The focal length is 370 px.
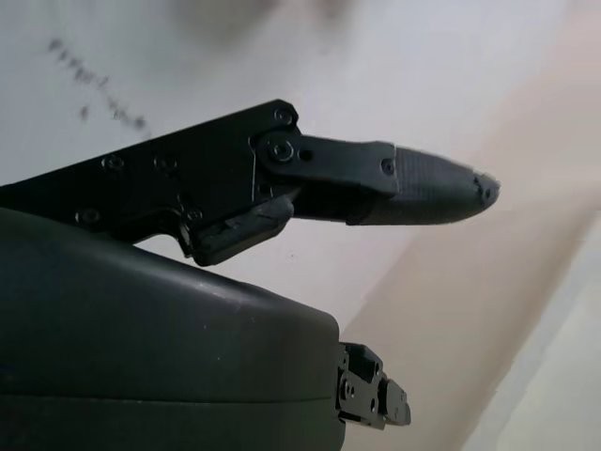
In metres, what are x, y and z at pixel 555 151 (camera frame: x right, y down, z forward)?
(0.419, -0.127, 0.621)

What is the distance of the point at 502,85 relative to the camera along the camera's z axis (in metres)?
0.607

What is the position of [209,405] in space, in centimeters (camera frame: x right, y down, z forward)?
(-1.7, 3.1, 6.4)

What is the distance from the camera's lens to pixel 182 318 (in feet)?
0.200

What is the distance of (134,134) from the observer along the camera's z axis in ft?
0.662

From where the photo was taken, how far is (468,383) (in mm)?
491

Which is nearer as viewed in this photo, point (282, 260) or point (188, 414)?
point (188, 414)

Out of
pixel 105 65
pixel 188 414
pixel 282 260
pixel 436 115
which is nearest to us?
pixel 188 414

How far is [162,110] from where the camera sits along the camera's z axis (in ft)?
0.682

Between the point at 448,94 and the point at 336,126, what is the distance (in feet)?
0.722

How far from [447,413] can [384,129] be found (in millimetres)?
373

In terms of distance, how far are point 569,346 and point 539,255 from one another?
0.137 meters

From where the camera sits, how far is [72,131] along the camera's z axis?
6.99 inches

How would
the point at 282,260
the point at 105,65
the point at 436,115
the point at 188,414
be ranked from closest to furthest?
the point at 188,414
the point at 105,65
the point at 282,260
the point at 436,115

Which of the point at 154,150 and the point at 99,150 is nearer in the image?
the point at 154,150

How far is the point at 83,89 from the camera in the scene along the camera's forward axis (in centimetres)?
17.3

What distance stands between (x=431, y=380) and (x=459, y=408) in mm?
47

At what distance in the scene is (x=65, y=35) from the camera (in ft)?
0.527

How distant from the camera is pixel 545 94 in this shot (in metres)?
0.669

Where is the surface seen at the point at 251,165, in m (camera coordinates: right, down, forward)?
(-0.013, -0.014, 0.084)

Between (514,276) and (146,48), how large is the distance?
1.819 feet

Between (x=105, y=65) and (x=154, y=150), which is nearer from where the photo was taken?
(x=154, y=150)

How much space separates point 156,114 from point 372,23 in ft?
0.666
